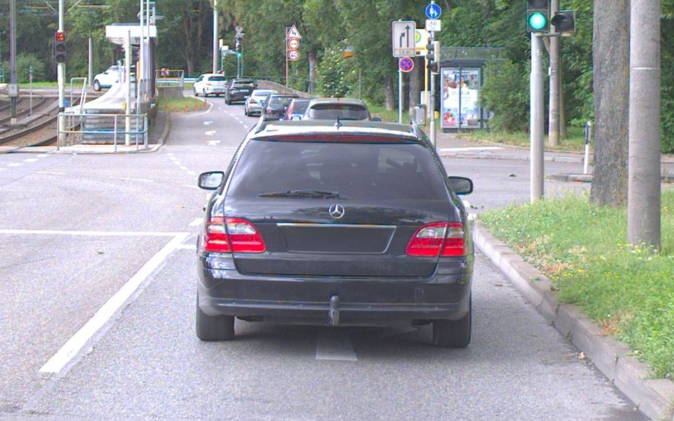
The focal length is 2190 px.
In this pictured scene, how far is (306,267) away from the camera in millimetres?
12951

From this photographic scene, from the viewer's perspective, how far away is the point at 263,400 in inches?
467

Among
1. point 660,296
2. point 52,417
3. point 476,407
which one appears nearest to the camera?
point 52,417

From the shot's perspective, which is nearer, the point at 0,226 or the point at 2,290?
the point at 2,290

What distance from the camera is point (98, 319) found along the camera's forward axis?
15.7m

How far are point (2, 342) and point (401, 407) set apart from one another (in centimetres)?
344

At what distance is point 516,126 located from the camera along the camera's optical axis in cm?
6834

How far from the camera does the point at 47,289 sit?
58.0 feet

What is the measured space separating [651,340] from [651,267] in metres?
3.56

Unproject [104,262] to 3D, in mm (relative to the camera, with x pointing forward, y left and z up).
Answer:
(20691, 2197, -485)

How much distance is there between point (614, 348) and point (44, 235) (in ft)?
38.0

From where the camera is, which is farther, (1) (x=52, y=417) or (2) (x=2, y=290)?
(2) (x=2, y=290)

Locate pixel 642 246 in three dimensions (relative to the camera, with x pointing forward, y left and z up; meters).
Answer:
(19.99, -2.78, -0.33)

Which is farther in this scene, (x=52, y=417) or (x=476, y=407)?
(x=476, y=407)

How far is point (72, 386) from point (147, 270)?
7753mm

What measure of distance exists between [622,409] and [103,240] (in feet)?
40.2

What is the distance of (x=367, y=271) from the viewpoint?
42.5ft

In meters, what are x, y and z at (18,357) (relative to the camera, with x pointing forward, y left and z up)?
(13.37, 1.94, -0.89)

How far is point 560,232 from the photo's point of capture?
873 inches

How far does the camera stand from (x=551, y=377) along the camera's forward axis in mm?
13342

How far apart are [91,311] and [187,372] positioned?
10.9ft

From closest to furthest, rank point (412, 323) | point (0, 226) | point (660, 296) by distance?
point (412, 323)
point (660, 296)
point (0, 226)

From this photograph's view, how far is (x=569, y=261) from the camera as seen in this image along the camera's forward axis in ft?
63.6
